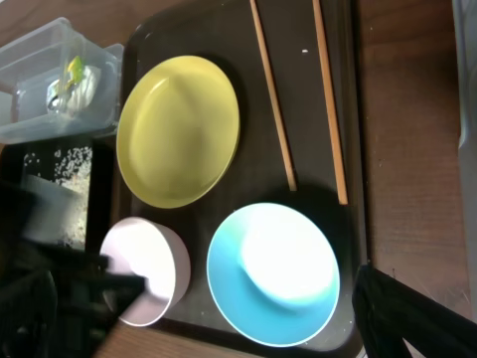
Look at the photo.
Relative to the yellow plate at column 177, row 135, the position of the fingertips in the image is lower.
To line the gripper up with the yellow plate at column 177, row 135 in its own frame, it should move 2.8 centimetres to the left and 4.9 centimetres down.
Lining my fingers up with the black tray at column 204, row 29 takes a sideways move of 0.5 centimetres to the right.
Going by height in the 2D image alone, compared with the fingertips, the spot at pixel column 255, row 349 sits lower.
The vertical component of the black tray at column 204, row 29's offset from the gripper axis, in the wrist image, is 7.3 centimetres up.
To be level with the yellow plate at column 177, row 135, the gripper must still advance 31.7 centimetres.
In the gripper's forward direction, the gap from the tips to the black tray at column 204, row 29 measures 36.7 centimetres.
